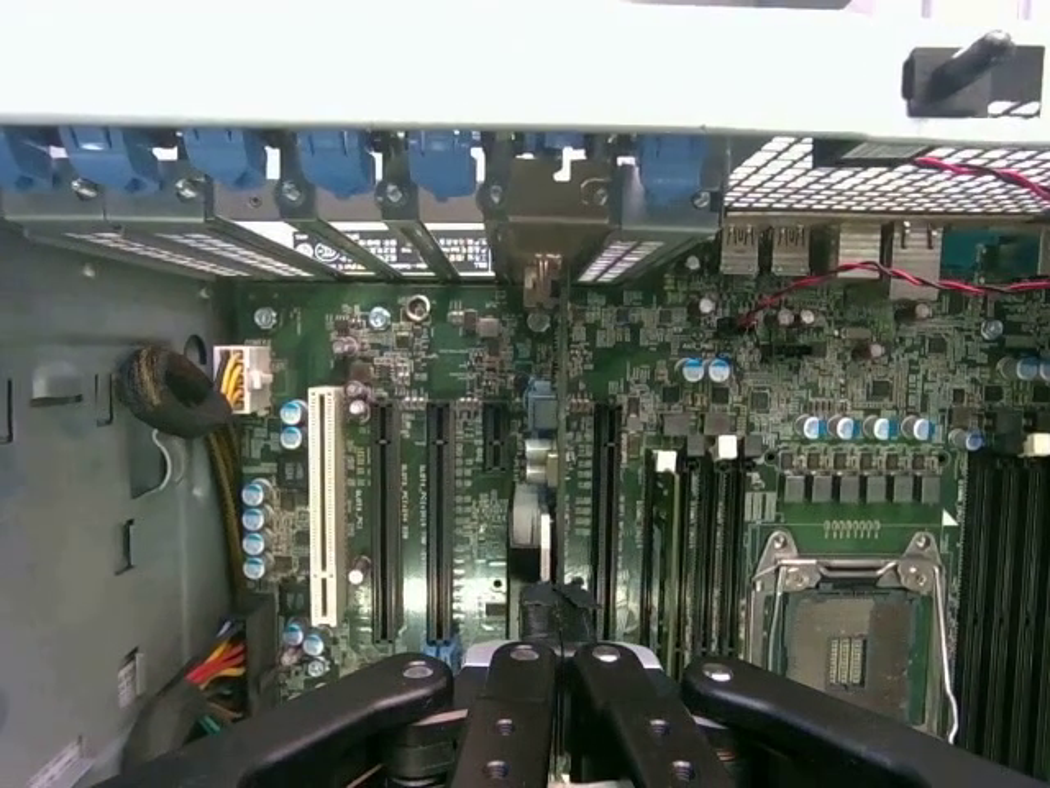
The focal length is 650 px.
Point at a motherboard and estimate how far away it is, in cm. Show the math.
Pixel: (739, 455)
Endpoints: (243, 455), (971, 501)
Span in the image = sqrt((971 - 243)^2 + (501 - 455)^2) = 729 px
Physical span ≈ 27.7 cm
Distance from the camera = focal length * physical span / span in the image = 650 * 27.7 / 729 = 24.7 cm
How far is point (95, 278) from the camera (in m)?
0.166
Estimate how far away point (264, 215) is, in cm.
13.3
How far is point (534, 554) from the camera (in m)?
0.171
